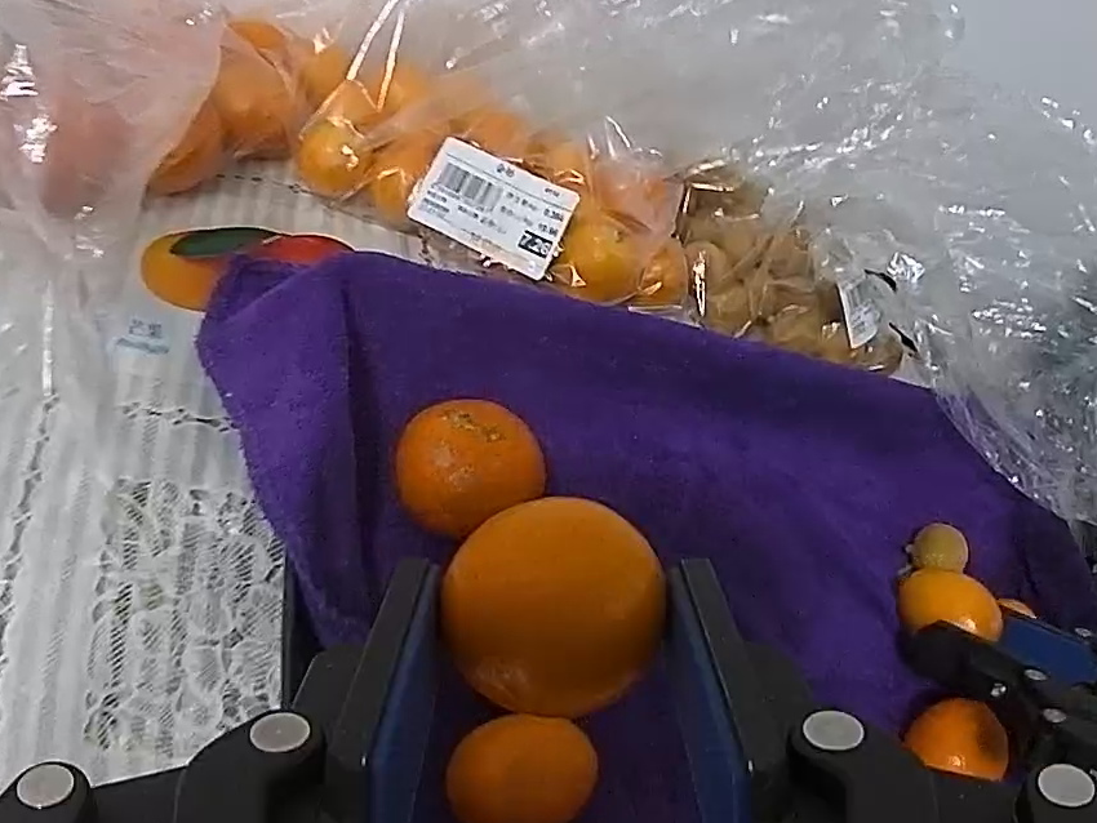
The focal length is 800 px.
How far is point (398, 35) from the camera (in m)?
0.284
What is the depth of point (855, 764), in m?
0.070
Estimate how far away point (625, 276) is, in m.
0.308
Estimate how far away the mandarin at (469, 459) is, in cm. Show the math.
True size ≈ 4.0 cm
Opposite edges: (399, 497), (528, 428)
Size in pixels = sqrt((528 - 399)^2 + (497 - 428)^2) = 146 px
Depth = focal length * true size / size in pixels = 800 * 4.0 / 146 = 21.9 cm
